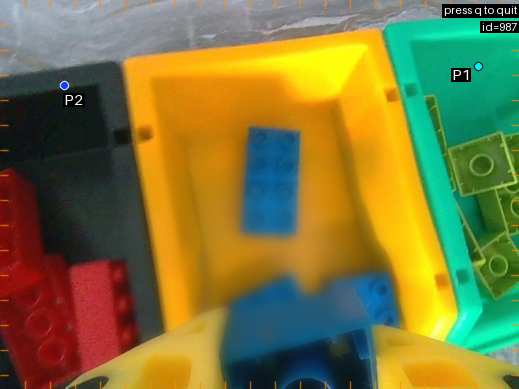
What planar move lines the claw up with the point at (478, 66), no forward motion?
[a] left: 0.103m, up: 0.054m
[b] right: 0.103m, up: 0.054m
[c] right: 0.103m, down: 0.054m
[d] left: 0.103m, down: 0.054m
b
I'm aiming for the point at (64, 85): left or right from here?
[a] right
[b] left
b
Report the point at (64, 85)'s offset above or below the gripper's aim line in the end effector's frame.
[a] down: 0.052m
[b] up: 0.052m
b
